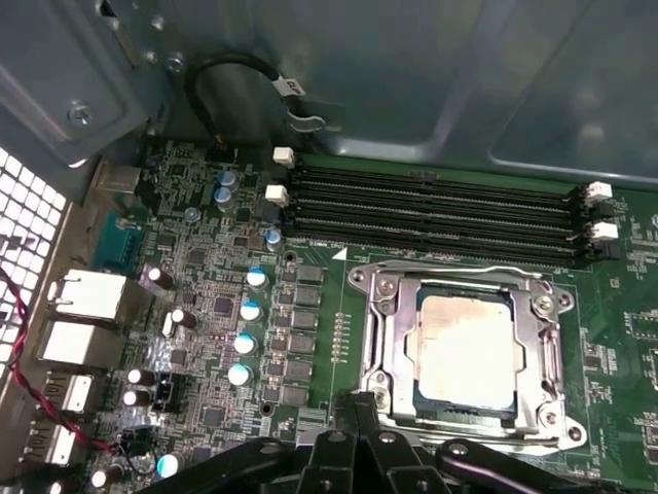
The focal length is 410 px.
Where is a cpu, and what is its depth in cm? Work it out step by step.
Pixel: (463, 353)
Edges: (406, 343), (517, 359)
Apparent span = √((517 - 406)² + (359 - 343)²) = 112 px
Physical span ≈ 4.7 cm
Depth = focal length × physical span / apparent span = 410 × 4.7 / 112 = 17.2 cm
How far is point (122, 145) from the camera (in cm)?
18.9
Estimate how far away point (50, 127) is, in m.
0.133
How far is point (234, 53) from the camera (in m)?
0.156
